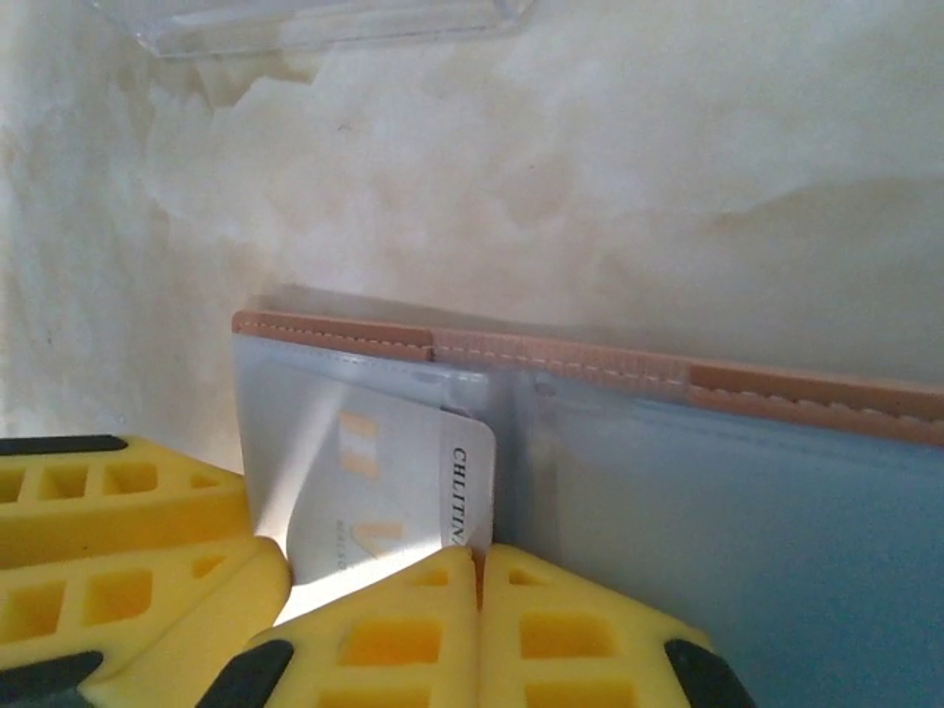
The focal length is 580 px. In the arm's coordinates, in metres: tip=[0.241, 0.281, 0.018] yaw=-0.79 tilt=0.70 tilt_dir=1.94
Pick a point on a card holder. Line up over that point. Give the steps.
Card holder: at (764, 505)
Spot straight below the gripper: (504, 558)
Offset right in the picture ~ 0.039 m
Offset up in the picture ~ 0.021 m
Picture right, in the arm's axes = (cos(yaw), sin(yaw)) = (cos(-0.79), sin(-0.79)) = (0.704, -0.710)
Picture up, in the arm's axes = (-sin(yaw), cos(yaw)) = (0.710, 0.704)
Move = offset right * picture right + offset up * picture up = 0.039 * (0.704, -0.710) + 0.021 * (0.710, 0.704) = (0.042, -0.013) m
Goal = tip + move = (0.241, 0.281) + (0.042, -0.013) = (0.283, 0.268) m
Length of the move = sqrt(0.042**2 + (-0.013)**2) = 0.044 m
Already lined up (within 0.02 m)? 0.044 >= 0.02, so no
